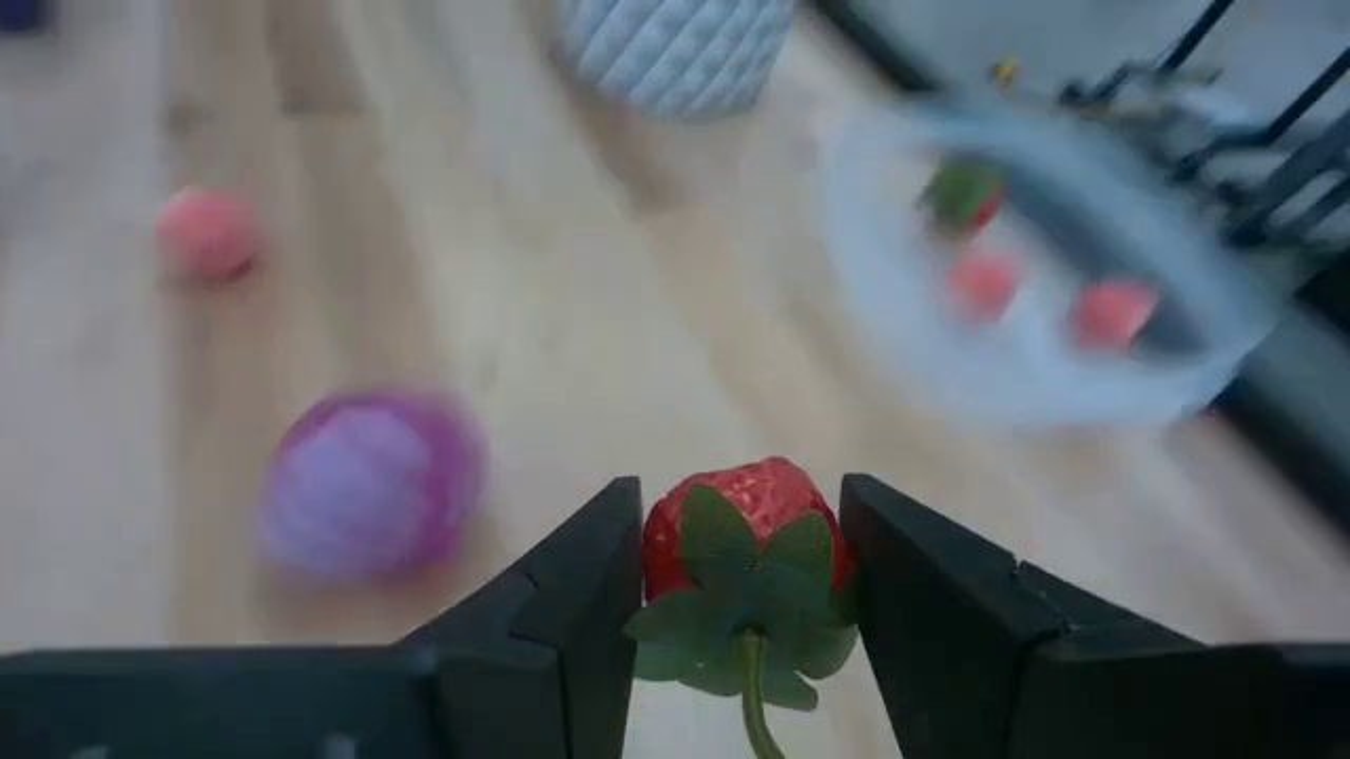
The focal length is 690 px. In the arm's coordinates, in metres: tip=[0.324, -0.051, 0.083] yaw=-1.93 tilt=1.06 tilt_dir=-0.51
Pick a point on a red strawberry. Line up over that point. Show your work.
Red strawberry: at (751, 507)
Going straight down, the gripper lands at: (743, 501)
Error right in the picture ≈ -0.003 m
Error up in the picture ≈ -0.007 m
Picture right, in the arm's axes = (cos(yaw), sin(yaw)) = (cos(-1.93), sin(-1.93)) = (-0.352, -0.936)
Picture up, in the arm's axes = (-sin(yaw), cos(yaw)) = (0.936, -0.352)
Move = error right × picture right + error up × picture up = -0.003 × (-0.352, -0.936) + (-0.007) × (0.936, -0.352) = (-0.005, 0.005) m
Goal = tip + move = (0.324, -0.051) + (-0.005, 0.005) = (0.319, -0.046) m
Length of the move = √((-0.005)² + 0.005²) = 0.007 m
Already lined up (within 0.02 m)? 0.007 < 0.02, so yes
